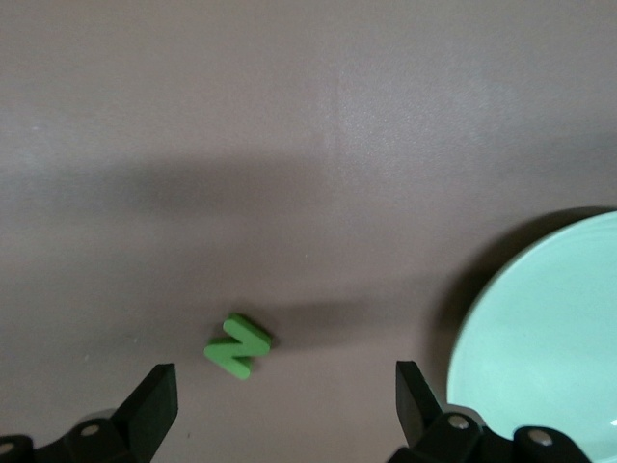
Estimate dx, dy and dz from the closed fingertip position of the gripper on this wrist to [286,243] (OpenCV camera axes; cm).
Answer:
(-0.3, -5.4, 5.3)

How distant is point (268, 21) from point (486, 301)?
0.194 meters

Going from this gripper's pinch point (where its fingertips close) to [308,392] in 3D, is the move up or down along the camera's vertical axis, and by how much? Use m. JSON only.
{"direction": "down", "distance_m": 0.041}

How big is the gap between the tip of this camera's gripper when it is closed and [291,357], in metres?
0.070

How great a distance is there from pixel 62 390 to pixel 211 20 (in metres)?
0.237

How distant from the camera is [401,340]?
0.755ft

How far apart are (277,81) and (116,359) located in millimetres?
191

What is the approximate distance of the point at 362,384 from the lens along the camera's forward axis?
0.774ft

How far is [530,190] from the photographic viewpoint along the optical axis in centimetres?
21.3

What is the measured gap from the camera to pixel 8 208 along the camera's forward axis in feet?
0.684

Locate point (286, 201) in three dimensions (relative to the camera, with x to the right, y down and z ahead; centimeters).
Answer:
(-1.4, -1.8, 21.1)

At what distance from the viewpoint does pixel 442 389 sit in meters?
0.238

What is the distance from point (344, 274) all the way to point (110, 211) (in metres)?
0.139

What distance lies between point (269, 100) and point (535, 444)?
0.182 meters

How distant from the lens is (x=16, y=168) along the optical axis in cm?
20.4

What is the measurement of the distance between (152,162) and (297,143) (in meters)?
0.081

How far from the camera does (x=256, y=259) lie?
218 millimetres

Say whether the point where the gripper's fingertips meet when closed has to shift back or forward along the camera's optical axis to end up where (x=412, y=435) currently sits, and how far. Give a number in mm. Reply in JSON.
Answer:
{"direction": "back", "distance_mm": 43}

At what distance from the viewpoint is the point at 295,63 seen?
0.197 meters

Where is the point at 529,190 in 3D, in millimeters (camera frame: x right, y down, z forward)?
(126, -24, 213)

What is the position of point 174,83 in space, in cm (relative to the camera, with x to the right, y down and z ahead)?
(-7.2, -8.0, 19.7)

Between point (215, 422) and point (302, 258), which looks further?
point (215, 422)

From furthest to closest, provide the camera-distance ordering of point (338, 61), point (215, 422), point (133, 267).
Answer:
point (215, 422) > point (133, 267) > point (338, 61)

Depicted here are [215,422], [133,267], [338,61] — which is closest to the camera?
[338,61]

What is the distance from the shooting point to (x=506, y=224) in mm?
217

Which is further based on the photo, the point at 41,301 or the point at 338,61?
the point at 41,301
